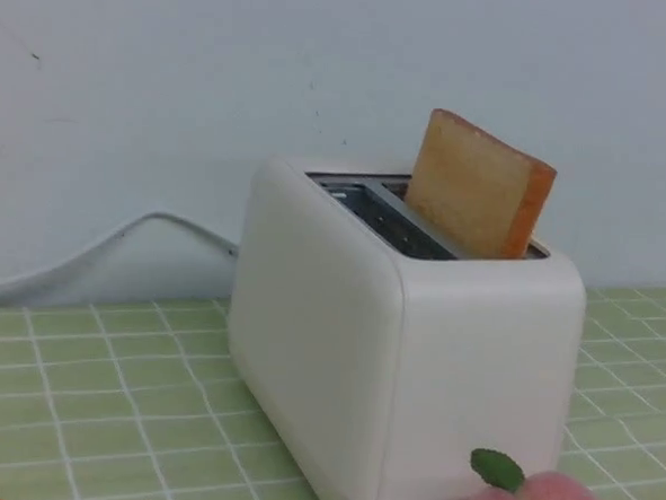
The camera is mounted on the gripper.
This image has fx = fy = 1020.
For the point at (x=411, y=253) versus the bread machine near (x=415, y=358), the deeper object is the point at (x=411, y=253).
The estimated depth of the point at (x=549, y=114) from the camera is 89 cm.
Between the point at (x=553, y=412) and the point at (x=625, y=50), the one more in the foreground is the point at (x=553, y=412).
